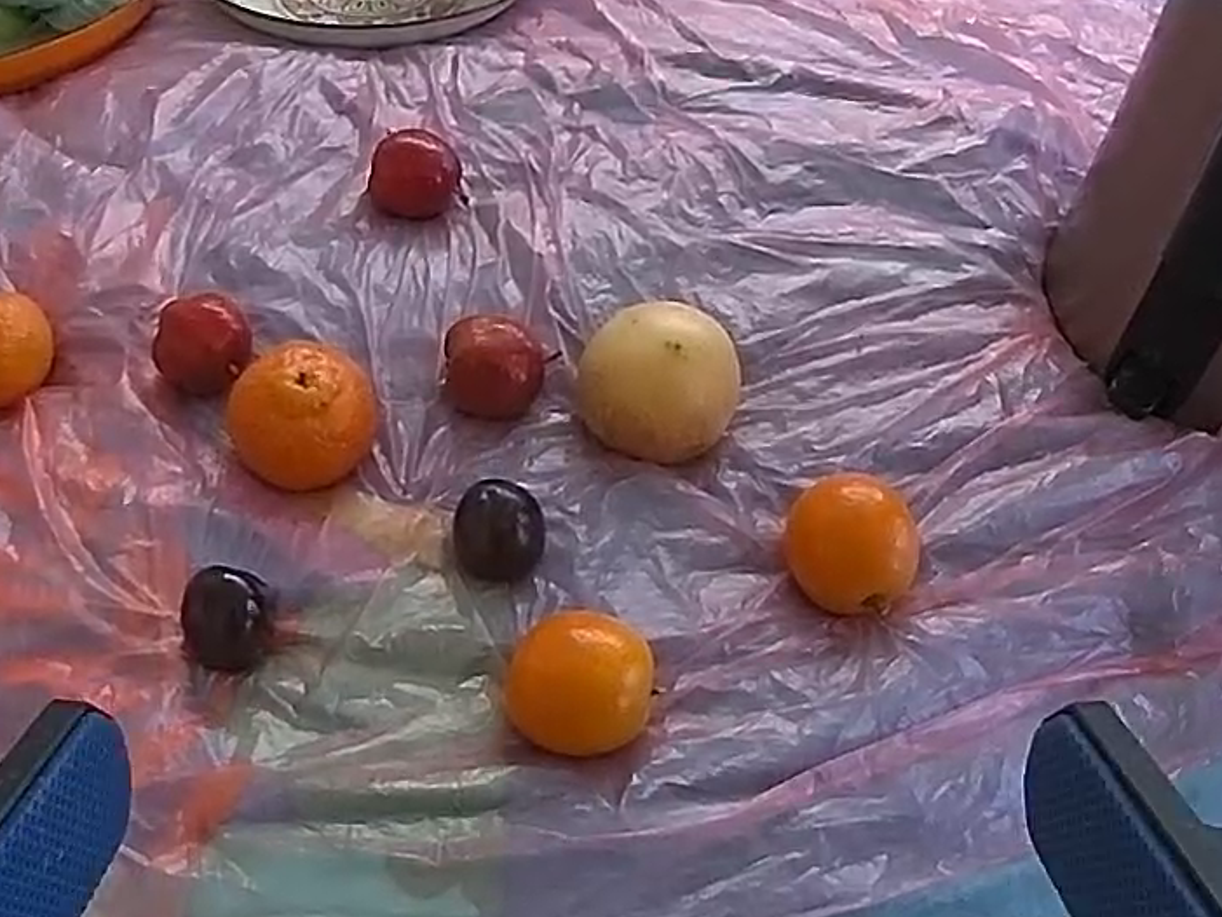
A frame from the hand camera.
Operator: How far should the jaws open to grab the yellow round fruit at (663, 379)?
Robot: 0.052 metres.
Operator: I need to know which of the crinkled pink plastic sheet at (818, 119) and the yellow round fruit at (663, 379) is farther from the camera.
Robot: The crinkled pink plastic sheet.
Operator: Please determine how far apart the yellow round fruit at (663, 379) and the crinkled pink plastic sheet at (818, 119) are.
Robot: 0.194 metres.
